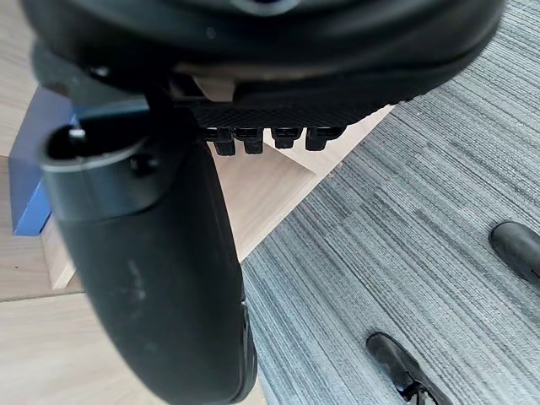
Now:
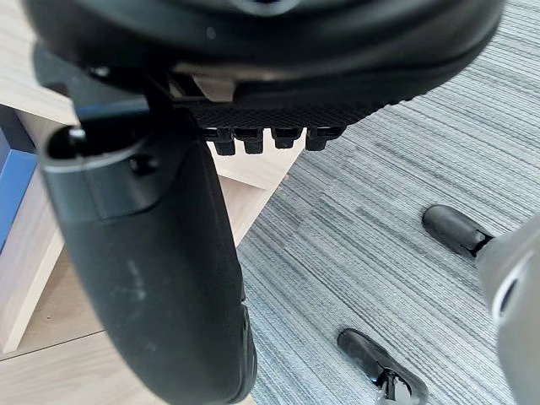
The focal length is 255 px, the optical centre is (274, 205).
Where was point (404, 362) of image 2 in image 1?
[435, 378]
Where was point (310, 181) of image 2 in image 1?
[365, 173]
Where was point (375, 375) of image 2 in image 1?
[402, 384]
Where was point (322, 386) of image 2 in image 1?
[341, 381]
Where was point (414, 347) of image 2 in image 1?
[450, 366]
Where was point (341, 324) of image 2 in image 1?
[373, 326]
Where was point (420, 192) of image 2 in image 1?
[494, 205]
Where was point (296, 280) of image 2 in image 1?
[332, 273]
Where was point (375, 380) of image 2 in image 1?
[401, 390]
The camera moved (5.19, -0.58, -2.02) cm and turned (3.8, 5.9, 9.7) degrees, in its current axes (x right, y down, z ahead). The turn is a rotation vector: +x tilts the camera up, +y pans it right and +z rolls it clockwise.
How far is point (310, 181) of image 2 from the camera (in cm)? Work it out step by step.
In image 1: (365, 173)
Lens distortion: small
Without the rotation = (365, 173) rotated by (-3.8, -5.9, -9.7) degrees = (331, 179)
Disparity in x = 331 - 310 = 21 px
Pixels from centre = 331 - 274 = 57 px
Depth = (focal length * move right - pixels from centre * move ahead) / disparity = (255 * 5.19 - 57 * (-2.02)) / 21 = (1323.45 - (-115.14)) / 21 = 1438.59 / 21 = 68.5 cm
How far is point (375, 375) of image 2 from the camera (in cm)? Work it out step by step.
In image 1: (402, 384)
Lens distortion: small
Without the rotation = (402, 384) rotated by (-3.8, -5.9, -9.7) degrees = (405, 378)
Disparity in x = 405 - 375 = 30 px
Pixels from centre = 405 - 274 = 131 px
Depth = (focal length * move right - pixels from centre * move ahead) / disparity = (255 * 5.19 - 131 * (-2.02)) / 30 = (1323.45 - (-264.62)) / 30 = 1588.07 / 30 = 52.9 cm
